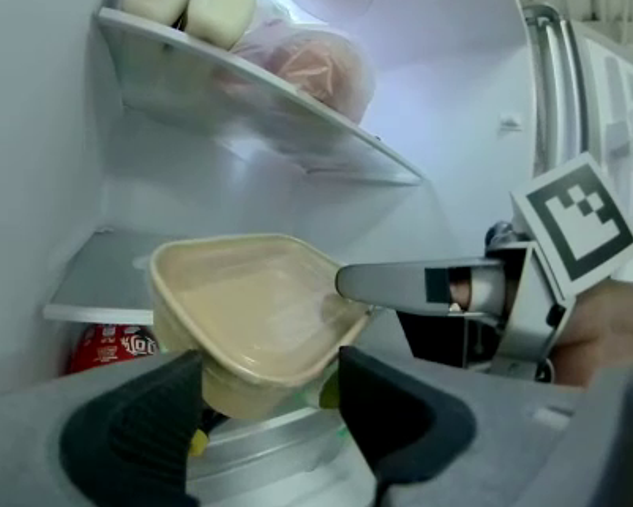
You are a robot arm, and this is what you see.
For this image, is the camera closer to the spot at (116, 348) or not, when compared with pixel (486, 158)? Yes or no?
Yes
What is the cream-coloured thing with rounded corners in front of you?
A lidded plastic food container
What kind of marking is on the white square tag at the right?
It has a black-and-white pixelated marker pattern, like a fiducial tag.
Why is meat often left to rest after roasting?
So its juices redistribute
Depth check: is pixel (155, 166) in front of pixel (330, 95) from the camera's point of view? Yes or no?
No
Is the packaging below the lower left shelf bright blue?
No, the packaging below the lower left shelf is red with white lettering.
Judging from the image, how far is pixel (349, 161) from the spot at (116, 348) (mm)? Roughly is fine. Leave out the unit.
399
